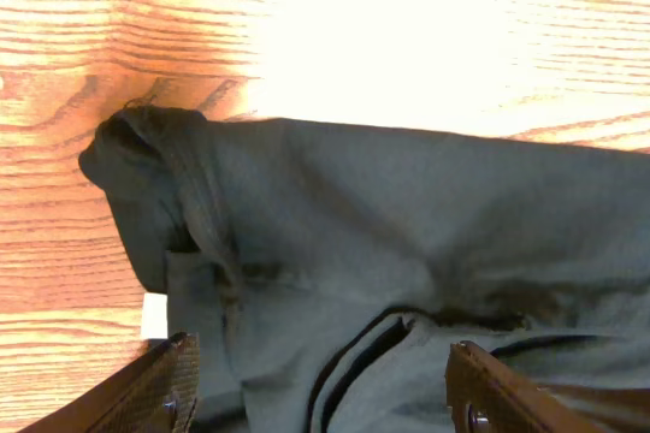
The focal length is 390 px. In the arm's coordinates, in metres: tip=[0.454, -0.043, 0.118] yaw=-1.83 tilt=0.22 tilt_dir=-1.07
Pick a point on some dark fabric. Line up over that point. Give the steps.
Dark fabric: at (344, 245)
Where the gripper would land: (289, 218)
Offset right in the picture ≈ 0.030 m
Offset up in the picture ≈ -0.017 m
Picture right, in the arm's axes = (cos(yaw), sin(yaw)) = (cos(-1.83), sin(-1.83)) = (-0.256, -0.967)
Picture up, in the arm's axes = (-sin(yaw), cos(yaw)) = (0.967, -0.256)
Move = offset right · picture right + offset up · picture up = 0.030 · (-0.256, -0.967) + (-0.017) · (0.967, -0.256) = (-0.024, -0.025) m
Target = tip + move = (0.454, -0.043) + (-0.024, -0.025) = (0.430, -0.068) m
Distance to move = √((-0.024)² + (-0.025)²) = 0.035 m
Already lined up (within 0.02 m)? 0.035 ≥ 0.02, so no
